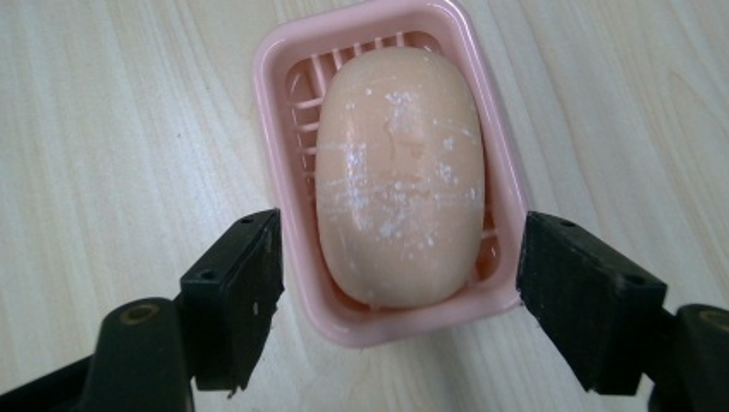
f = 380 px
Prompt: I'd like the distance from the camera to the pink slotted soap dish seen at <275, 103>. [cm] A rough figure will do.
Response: 14 cm

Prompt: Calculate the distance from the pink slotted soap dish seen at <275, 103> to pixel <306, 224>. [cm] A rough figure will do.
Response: 5 cm

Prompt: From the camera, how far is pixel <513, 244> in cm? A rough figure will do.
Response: 14 cm

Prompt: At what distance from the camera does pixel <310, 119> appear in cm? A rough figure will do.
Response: 14 cm

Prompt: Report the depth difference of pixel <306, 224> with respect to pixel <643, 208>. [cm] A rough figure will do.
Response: -3 cm

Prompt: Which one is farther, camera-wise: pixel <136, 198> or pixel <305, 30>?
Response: pixel <136, 198>

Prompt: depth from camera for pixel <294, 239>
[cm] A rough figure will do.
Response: 13 cm

